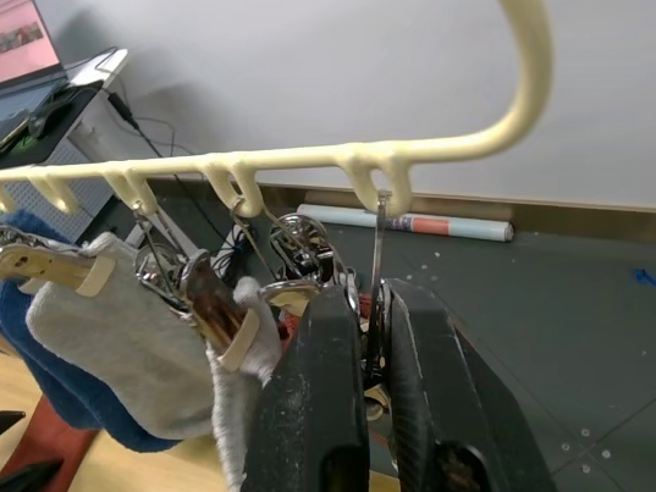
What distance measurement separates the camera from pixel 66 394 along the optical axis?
284 millimetres

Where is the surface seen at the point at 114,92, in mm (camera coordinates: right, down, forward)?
(-482, -347, 1065)

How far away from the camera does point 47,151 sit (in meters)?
0.936

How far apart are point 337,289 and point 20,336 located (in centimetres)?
22.6

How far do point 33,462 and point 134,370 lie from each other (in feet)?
0.745

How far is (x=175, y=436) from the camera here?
308mm

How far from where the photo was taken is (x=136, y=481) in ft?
1.193

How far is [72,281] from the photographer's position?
0.722ft

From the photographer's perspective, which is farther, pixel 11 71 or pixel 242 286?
pixel 11 71

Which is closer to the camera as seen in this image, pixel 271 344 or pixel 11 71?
pixel 271 344

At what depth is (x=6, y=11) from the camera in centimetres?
109.5

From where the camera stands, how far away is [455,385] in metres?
0.066

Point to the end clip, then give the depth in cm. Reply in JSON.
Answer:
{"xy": [373, 311], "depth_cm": 9.5}

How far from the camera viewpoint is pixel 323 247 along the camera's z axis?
0.429ft

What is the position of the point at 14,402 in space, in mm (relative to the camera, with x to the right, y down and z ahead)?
(-305, 152, 456)

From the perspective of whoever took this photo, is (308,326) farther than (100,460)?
No

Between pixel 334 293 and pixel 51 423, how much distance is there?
439 millimetres

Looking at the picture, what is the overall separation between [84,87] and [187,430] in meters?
0.965
